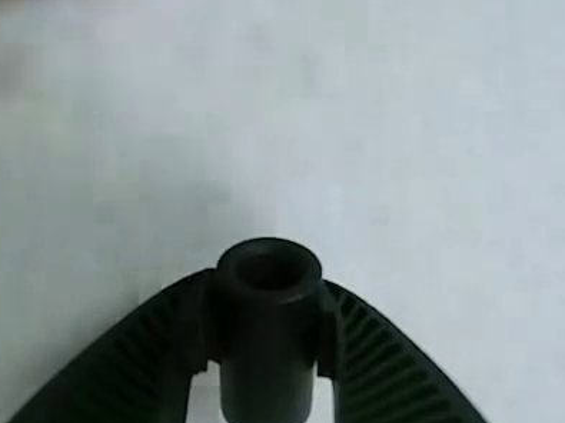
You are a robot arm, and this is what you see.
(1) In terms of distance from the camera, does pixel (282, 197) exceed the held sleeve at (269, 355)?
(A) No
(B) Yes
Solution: B
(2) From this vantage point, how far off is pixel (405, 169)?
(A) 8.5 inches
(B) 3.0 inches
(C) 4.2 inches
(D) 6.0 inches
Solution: D
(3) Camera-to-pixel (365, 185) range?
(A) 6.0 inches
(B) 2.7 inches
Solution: A
